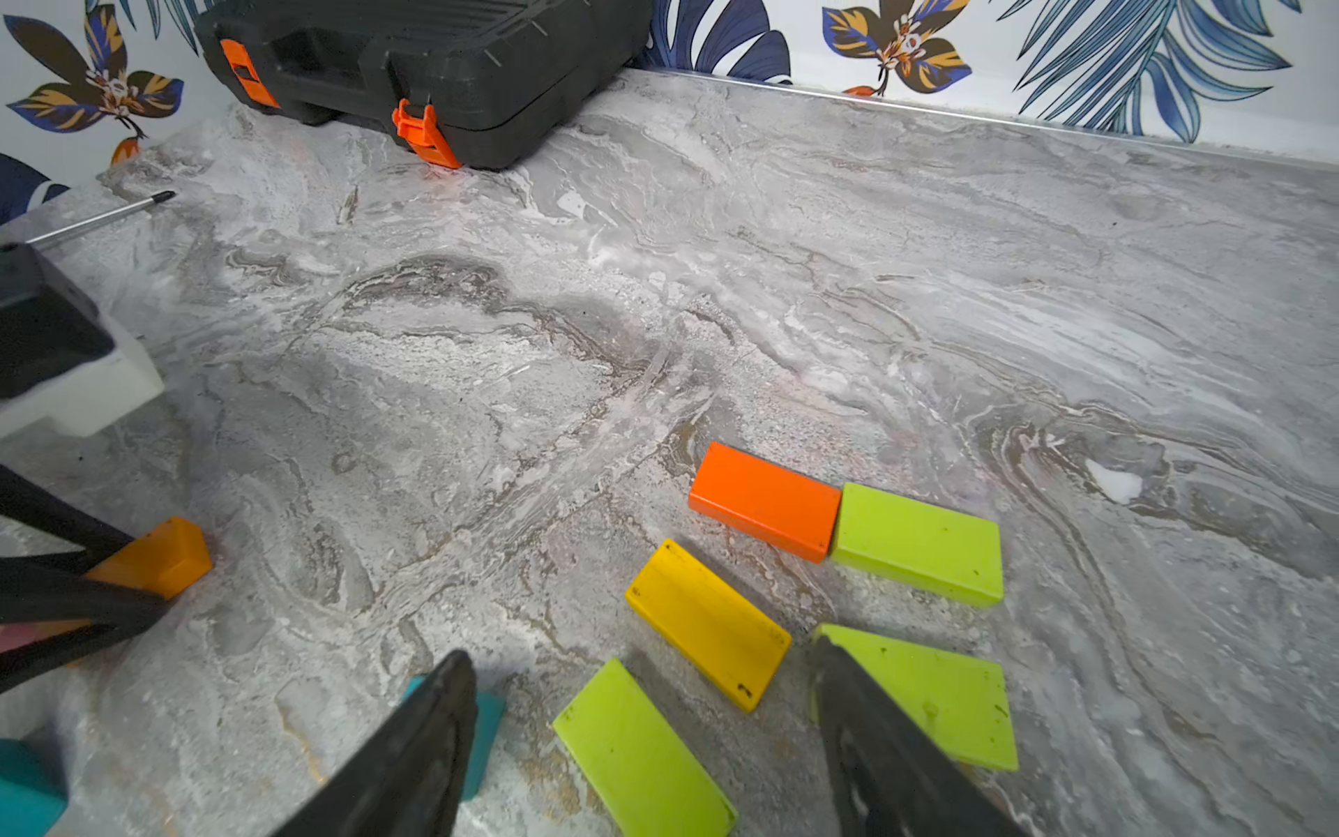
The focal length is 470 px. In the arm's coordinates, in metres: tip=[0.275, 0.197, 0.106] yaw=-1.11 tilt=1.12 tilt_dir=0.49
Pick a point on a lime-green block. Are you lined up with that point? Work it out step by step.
Lime-green block: pixel (657, 792)
Spot straight below the gripper: (664, 728)
Error right in the image ≈ -0.002 m
Error up in the image ≈ -0.016 m
Image right, in the arm's axes = (cos(yaw), sin(yaw)) = (cos(-1.11), sin(-1.11)) = (0.445, -0.896)
Image up, in the arm's axes = (-sin(yaw), cos(yaw)) = (0.896, 0.445)
Move = error right × image right + error up × image up = -0.002 × (0.445, -0.896) + (-0.016) × (0.896, 0.445) = (-0.015, -0.005) m
Goal = tip + move = (0.275, 0.197) + (-0.015, -0.005) = (0.260, 0.192) m
Length of the move = √((-0.015)² + (-0.005)²) = 0.016 m
Lined up (within 0.02 m)? 0.016 < 0.02, so yes
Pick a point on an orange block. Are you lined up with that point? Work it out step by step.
Orange block: pixel (760, 498)
Spot straight below the gripper: (664, 728)
Error right in the image ≈ 0.043 m
Error up in the image ≈ 0.079 m
Image right, in the arm's axes = (cos(yaw), sin(yaw)) = (cos(-1.11), sin(-1.11)) = (0.445, -0.896)
Image up, in the arm's axes = (-sin(yaw), cos(yaw)) = (0.896, 0.445)
Move = error right × image right + error up × image up = 0.043 × (0.445, -0.896) + 0.079 × (0.896, 0.445) = (0.090, -0.003) m
Goal = tip + move = (0.275, 0.197) + (0.090, -0.003) = (0.365, 0.194) m
Length of the move = √(0.090² + (-0.003)²) = 0.090 m
Lined up (within 0.02 m)? 0.090 ≥ 0.02, so no
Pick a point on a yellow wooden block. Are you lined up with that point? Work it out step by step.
Yellow wooden block: pixel (736, 646)
Spot straight below the gripper: (664, 728)
Error right in the image ≈ 0.028 m
Error up in the image ≈ 0.024 m
Image right, in the arm's axes = (cos(yaw), sin(yaw)) = (cos(-1.11), sin(-1.11)) = (0.445, -0.896)
Image up, in the arm's axes = (-sin(yaw), cos(yaw)) = (0.896, 0.445)
Move = error right × image right + error up × image up = 0.028 × (0.445, -0.896) + 0.024 × (0.896, 0.445) = (0.034, -0.014) m
Goal = tip + move = (0.275, 0.197) + (0.034, -0.014) = (0.309, 0.183) m
Length of the move = √(0.034² + (-0.014)²) = 0.037 m
Lined up (within 0.02 m)? 0.037 ≥ 0.02, so no
